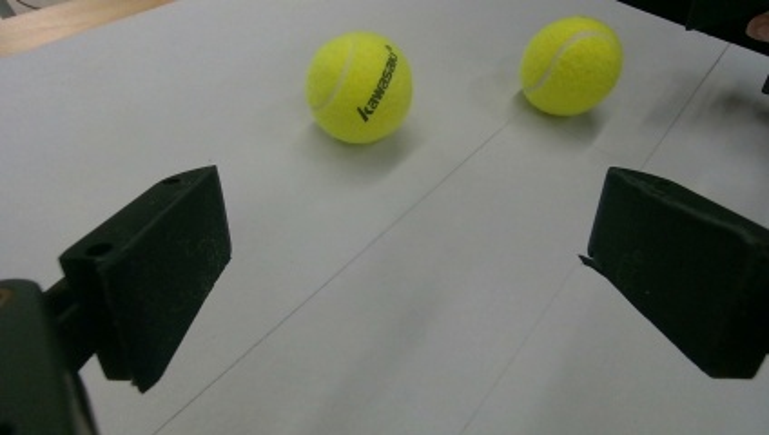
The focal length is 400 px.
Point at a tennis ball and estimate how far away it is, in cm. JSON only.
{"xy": [360, 75], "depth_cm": 21.5}
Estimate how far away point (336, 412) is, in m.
0.166
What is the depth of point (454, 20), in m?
0.374
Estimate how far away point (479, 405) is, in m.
0.173
